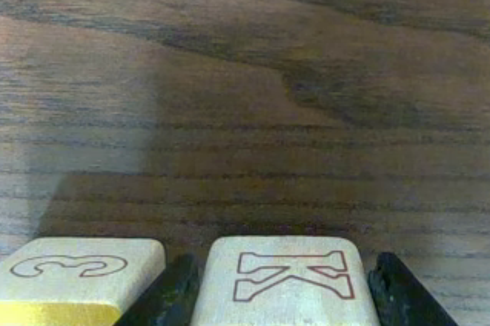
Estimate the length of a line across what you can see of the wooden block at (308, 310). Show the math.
Real size ≈ 2.7 cm
Opposite edges: (195, 310), (374, 310)
Size in pixels = 374 - 195 = 179 px
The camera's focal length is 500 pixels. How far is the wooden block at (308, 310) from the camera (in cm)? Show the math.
Depth = focal length * real size / size in pixels = 500 * 2.7 / 179 = 7.5 cm
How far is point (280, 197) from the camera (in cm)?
10.6
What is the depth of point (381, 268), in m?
0.086
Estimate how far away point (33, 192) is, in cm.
10.5
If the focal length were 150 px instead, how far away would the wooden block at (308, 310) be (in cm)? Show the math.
Depth = focal length * real size / size in pixels = 150 * 2.7 / 179 = 2.3 cm
